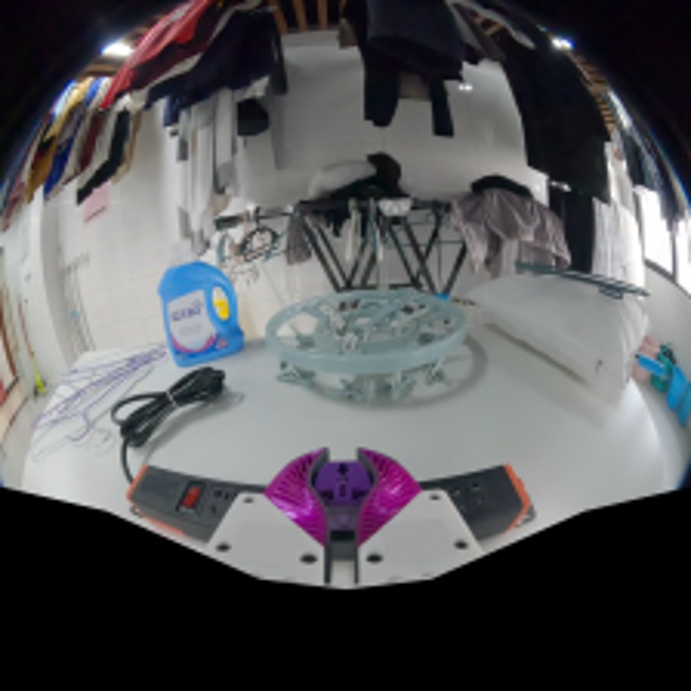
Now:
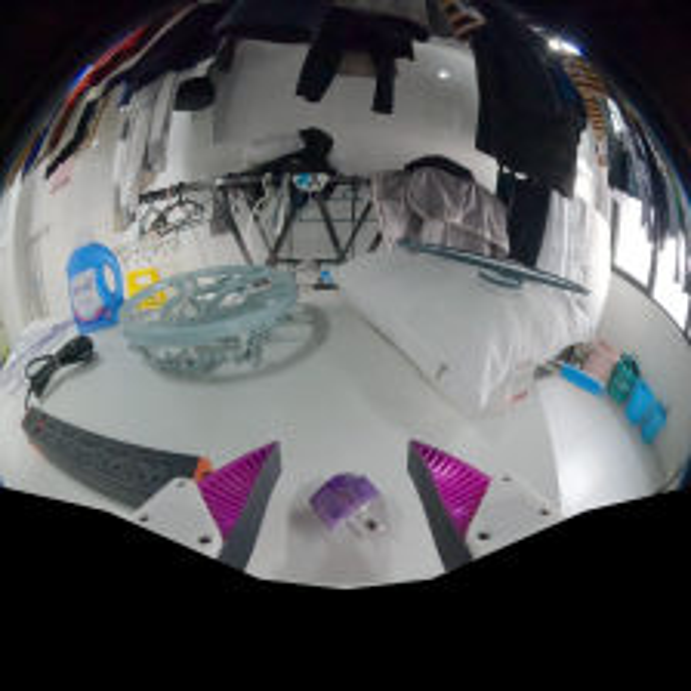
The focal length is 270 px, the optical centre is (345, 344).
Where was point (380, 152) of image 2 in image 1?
[437, 174]
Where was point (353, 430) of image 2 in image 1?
[554, 422]
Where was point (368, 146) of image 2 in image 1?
[425, 169]
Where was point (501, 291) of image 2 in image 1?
[614, 302]
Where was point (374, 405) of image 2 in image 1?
[555, 402]
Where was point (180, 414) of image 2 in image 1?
[408, 441]
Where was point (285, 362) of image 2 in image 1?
[470, 378]
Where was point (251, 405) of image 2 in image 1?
[472, 419]
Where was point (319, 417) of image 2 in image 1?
[528, 418]
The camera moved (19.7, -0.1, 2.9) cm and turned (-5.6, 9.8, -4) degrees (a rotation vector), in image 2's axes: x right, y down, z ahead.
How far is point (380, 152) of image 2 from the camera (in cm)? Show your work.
In image 1: (437, 174)
Lens distortion: too large to triangulate
Depth by eye ≈ 124.2 cm
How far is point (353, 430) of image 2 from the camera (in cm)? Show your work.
In image 1: (554, 422)
Lens distortion: too large to triangulate
Depth by eye ≈ 26.5 cm
